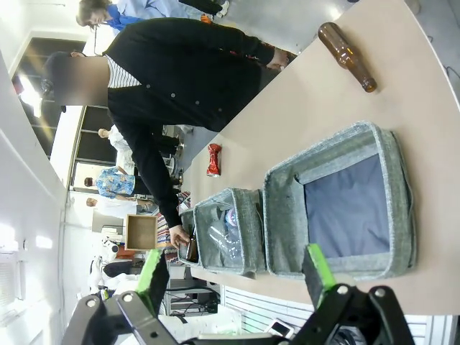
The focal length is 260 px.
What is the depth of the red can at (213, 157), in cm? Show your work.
Physical span ≈ 12.6 cm
Opposite edges: (213, 176), (214, 144)
Span in pixels = √((214 − 213)² + (176 − 144)²) = 32 px
Distance = focal length × physical span ÷ span in pixels = 260 × 12.6 ÷ 32 = 102.4 cm
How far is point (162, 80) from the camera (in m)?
0.834
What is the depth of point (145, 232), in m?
2.637
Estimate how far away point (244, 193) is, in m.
0.639
